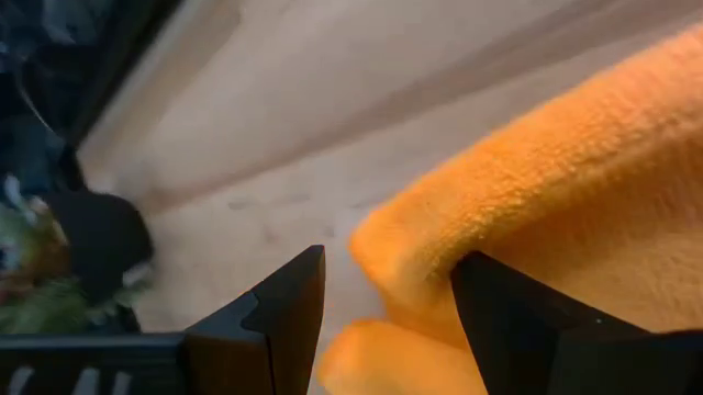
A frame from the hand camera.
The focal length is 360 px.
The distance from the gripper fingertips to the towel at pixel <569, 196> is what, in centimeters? roughly 5.1 cm
